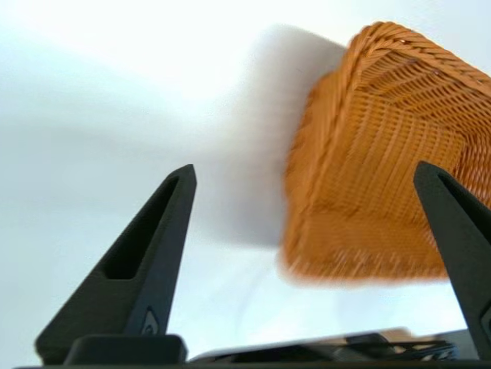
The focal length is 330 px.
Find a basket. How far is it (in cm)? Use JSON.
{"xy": [406, 106], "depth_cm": 33.5}
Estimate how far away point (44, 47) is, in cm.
21.3
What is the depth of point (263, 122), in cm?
29.7
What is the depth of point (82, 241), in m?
0.265
